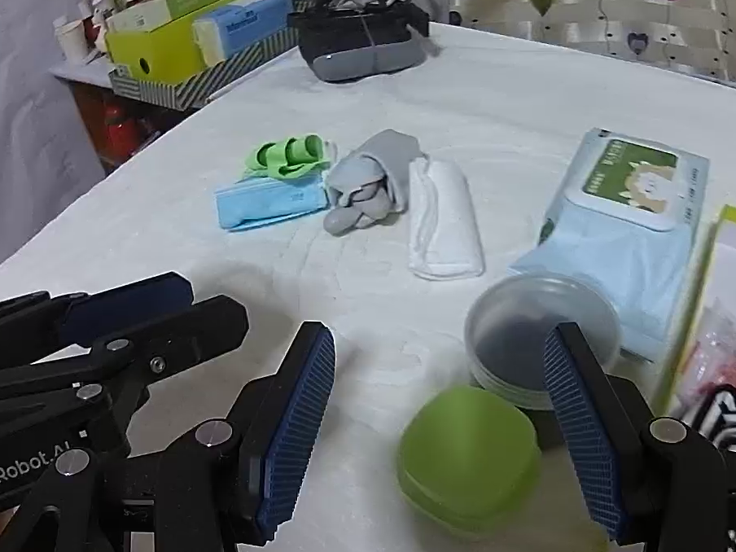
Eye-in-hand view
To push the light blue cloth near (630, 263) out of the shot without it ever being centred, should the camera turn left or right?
left
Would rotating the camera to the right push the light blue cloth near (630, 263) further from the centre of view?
no
